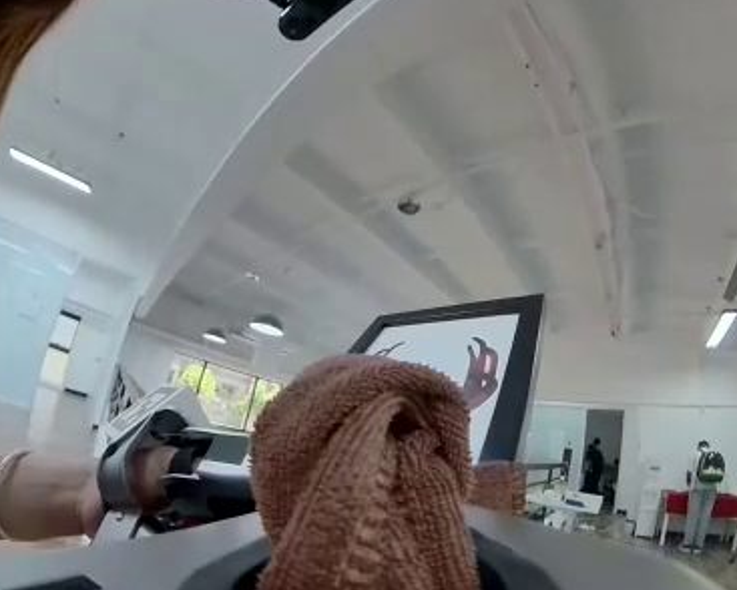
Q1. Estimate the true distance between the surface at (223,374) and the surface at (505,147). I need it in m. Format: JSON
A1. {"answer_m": 9.07}

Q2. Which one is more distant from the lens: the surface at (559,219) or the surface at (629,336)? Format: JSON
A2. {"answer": "surface at (629,336)"}

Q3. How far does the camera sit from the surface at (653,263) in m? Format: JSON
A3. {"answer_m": 3.09}

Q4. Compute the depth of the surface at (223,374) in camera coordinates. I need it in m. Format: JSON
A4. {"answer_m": 8.60}

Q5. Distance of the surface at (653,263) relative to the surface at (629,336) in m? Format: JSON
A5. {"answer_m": 2.66}

